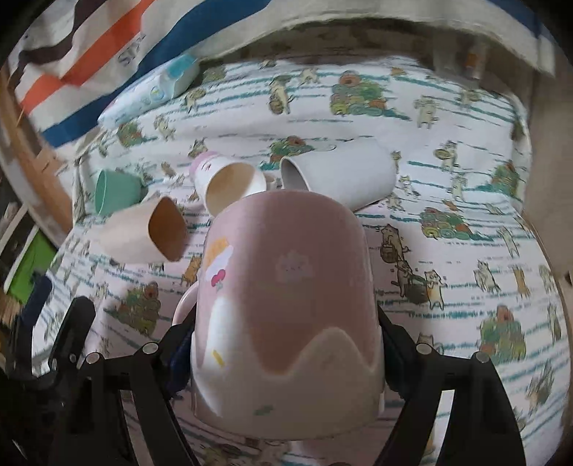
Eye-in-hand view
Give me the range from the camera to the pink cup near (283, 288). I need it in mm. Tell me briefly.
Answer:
72 mm or so.
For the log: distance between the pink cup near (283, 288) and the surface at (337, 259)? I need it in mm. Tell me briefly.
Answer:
Around 23 mm.
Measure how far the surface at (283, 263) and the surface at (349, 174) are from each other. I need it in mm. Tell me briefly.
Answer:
roughly 153 mm
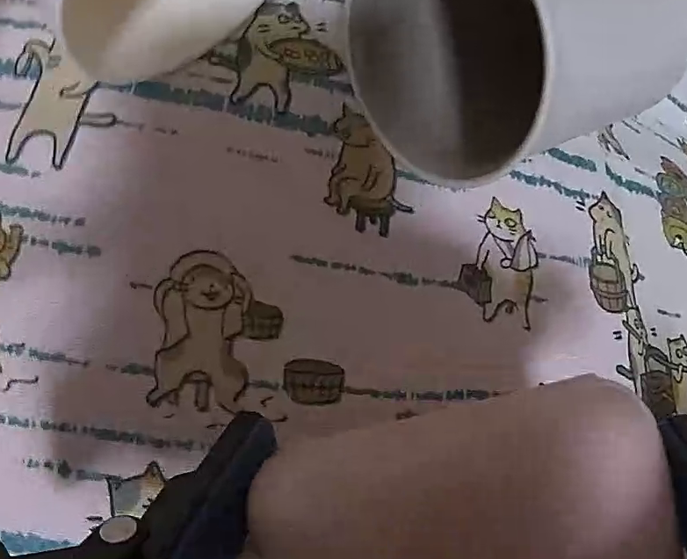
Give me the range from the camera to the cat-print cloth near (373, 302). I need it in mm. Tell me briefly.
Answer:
158 mm or so.
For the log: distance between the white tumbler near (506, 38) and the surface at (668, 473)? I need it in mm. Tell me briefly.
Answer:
Around 163 mm.
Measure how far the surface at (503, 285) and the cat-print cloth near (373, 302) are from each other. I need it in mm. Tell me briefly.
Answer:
roughly 48 mm
